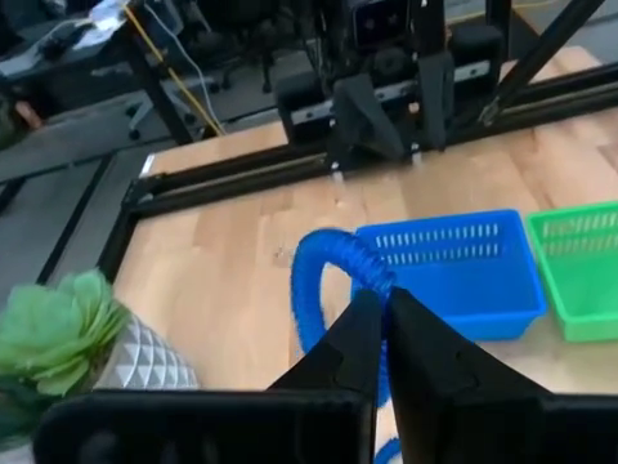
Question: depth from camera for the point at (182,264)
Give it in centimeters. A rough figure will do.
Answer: roughly 54 cm

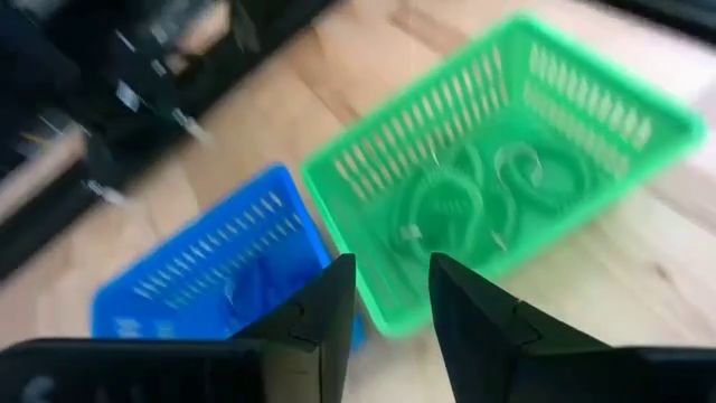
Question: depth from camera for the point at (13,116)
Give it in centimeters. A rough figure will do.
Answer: roughly 18 cm

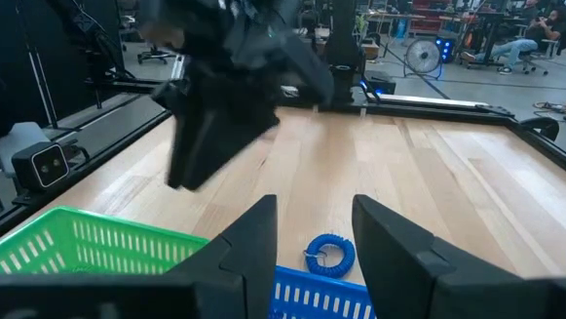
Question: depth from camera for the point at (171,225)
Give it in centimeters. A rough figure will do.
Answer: roughly 35 cm

